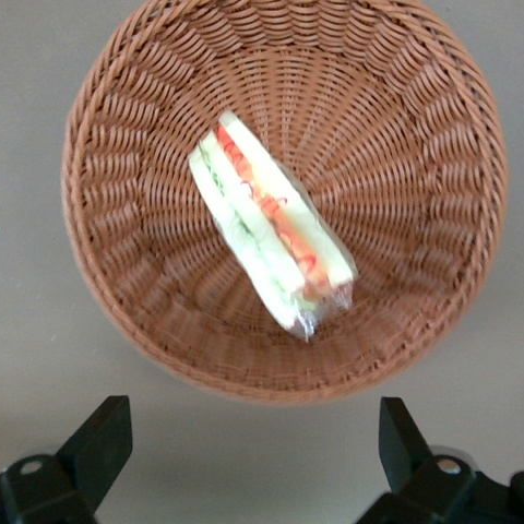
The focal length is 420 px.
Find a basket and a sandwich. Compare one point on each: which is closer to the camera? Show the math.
Basket: pixel (146, 98), depth ≈ 28.7 cm
Sandwich: pixel (271, 224), depth ≈ 23.9 cm
Compare the depths: 23.9 < 28.7
Answer: sandwich
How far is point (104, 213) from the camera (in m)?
0.295
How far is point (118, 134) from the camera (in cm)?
28.5
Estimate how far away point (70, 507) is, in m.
0.084
